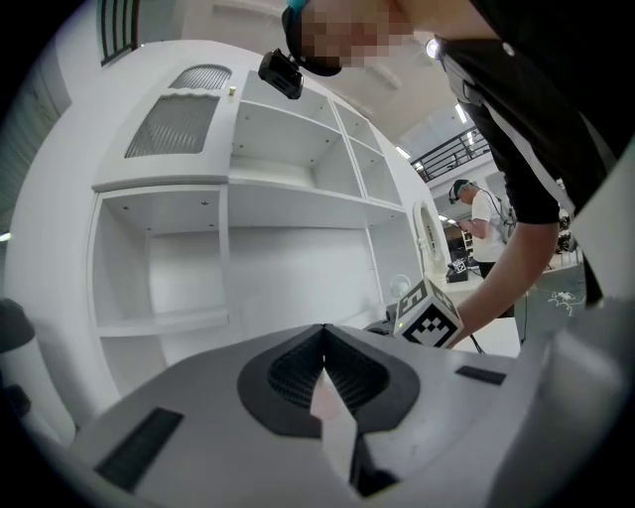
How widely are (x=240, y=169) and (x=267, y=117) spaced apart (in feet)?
0.736

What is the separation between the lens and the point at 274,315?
493 mm

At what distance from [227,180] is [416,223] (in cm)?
149.1

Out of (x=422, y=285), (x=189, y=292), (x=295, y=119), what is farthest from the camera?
(x=295, y=119)

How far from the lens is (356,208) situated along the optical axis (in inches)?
20.06

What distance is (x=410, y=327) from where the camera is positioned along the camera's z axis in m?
0.147

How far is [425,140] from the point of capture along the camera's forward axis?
321.9 cm

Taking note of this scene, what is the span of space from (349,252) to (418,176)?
208.5cm

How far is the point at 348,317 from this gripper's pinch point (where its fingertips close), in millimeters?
605

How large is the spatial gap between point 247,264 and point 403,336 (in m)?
0.483

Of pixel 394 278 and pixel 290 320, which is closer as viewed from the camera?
pixel 290 320

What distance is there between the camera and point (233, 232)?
47.2 centimetres

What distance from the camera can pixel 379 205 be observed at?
0.511 metres

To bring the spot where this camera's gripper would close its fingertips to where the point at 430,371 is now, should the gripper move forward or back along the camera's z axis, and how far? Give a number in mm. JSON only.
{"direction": "back", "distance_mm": 67}

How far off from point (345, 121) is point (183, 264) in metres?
1.039

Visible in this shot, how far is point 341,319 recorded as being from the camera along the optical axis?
2.068ft

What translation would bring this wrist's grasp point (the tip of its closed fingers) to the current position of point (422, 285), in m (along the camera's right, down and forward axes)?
(0.135, -0.008, 0.074)

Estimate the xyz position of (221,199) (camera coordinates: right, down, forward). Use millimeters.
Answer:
(-185, -100, 244)

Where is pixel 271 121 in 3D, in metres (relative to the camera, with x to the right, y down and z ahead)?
(-0.164, -0.446, 0.397)

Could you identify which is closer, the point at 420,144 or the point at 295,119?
the point at 295,119

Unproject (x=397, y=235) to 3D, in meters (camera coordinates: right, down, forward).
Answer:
(0.379, -0.086, 0.684)

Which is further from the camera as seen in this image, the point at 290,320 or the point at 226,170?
the point at 290,320

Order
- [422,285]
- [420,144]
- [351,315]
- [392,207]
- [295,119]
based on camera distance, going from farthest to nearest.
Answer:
1. [420,144]
2. [351,315]
3. [392,207]
4. [295,119]
5. [422,285]

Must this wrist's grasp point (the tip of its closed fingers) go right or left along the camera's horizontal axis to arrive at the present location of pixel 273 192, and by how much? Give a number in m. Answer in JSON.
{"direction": "left", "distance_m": 0.116}

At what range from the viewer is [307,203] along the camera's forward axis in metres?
0.415

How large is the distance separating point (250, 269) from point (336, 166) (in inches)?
20.16

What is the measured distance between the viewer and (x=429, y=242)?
1.452 m
